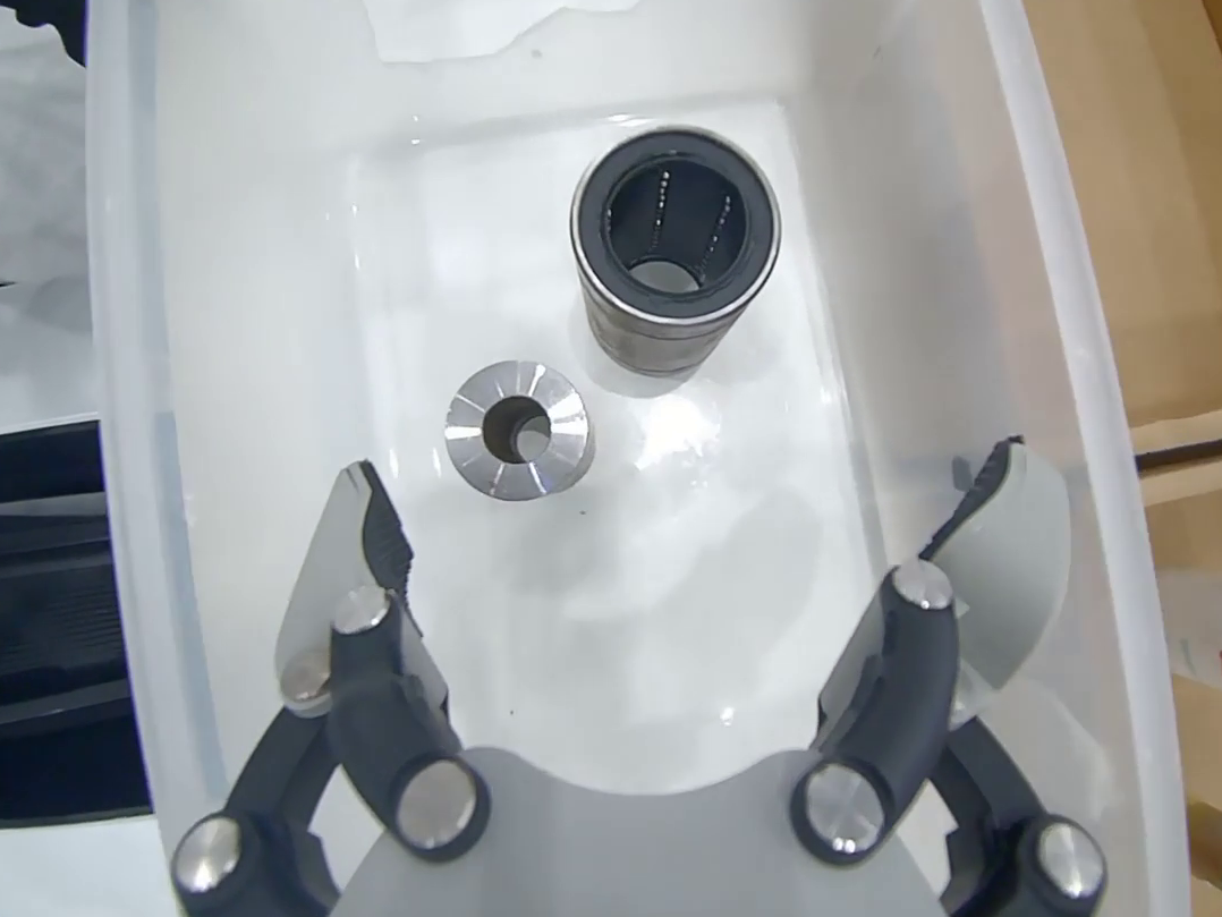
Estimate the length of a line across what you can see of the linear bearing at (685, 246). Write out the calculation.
Physical size: about 4.9 cm
Edges: (578, 270), (777, 226)
Apparent size = sqrt((777 - 578)^2 + (270 - 226)^2) = 204 px
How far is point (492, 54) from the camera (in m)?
0.170
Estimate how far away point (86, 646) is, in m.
0.450
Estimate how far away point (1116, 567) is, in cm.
10.2
